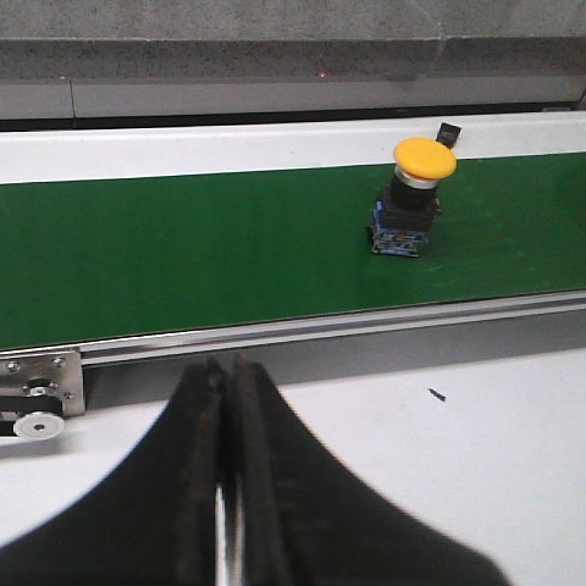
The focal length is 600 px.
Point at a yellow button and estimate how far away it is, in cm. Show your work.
Position in the image: (424, 158)
Edge pixels: (394, 158), (455, 158)
Span in the image = 455 − 394 = 61 px
Actual span ≈ 3.7 cm
Depth = focal length × actual span ÷ span in the image = 600 × 3.7 ÷ 61 = 36.4 cm
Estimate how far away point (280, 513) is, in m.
0.07
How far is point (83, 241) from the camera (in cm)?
39.8
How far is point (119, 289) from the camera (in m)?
0.37
